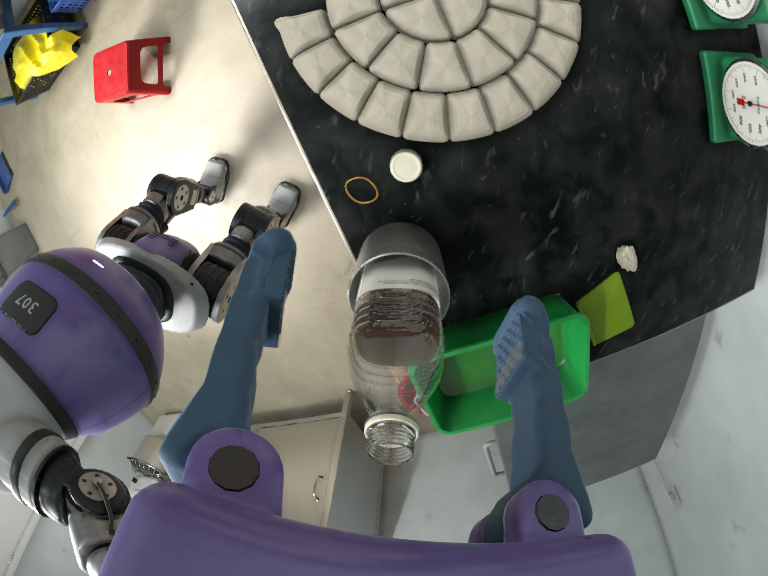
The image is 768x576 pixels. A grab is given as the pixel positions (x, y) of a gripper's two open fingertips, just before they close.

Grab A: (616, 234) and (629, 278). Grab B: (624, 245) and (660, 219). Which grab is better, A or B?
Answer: A

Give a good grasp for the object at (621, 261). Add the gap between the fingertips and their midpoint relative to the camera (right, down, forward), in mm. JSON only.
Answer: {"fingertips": [[611, 264], [637, 249]], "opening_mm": 49, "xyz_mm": [346, -45, 400]}

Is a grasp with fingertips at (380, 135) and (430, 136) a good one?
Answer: No

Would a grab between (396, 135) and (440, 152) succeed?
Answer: No

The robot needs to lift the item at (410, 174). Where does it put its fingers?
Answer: [[381, 164], [430, 165]]

